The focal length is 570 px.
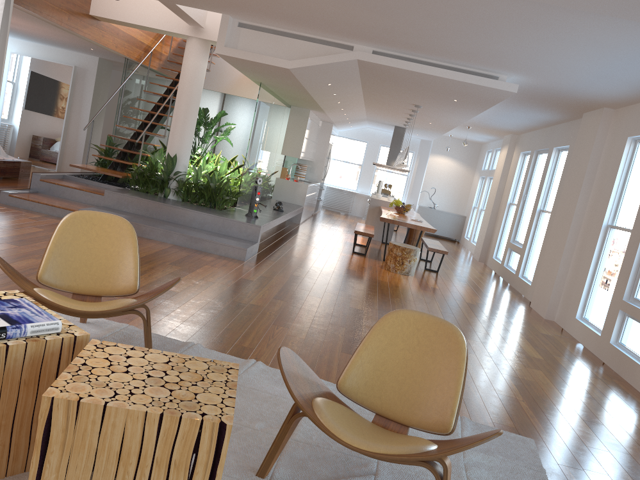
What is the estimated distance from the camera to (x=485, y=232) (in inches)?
466

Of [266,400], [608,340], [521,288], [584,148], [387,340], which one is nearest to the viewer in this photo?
[387,340]

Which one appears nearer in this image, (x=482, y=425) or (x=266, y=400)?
(x=266, y=400)

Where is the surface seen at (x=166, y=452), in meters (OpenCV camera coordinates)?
(-0.46, 0.63, 1.69)

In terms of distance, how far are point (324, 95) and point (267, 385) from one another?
249 inches

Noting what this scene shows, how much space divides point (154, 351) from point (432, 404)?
1210 mm

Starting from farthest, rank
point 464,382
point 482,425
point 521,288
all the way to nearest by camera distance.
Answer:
point 521,288, point 482,425, point 464,382

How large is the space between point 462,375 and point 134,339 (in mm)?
2070

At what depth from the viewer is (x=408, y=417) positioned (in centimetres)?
251

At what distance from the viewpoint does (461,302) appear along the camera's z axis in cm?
713

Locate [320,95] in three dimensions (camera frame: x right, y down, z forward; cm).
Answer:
(0, -223, 875)

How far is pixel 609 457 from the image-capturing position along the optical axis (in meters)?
3.38

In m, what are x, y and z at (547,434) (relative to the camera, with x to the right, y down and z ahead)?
(1.41, 1.20, 3.51)

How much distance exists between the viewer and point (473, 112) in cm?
846

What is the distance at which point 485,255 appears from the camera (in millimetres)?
11881

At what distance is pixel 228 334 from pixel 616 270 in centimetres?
429

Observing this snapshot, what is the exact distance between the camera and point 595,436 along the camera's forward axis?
3.66 meters

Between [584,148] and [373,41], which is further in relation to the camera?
[584,148]

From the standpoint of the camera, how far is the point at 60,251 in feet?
10.8

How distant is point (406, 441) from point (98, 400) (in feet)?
3.72

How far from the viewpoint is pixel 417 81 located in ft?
22.6

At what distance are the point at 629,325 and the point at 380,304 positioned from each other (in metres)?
2.42

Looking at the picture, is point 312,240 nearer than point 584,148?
No
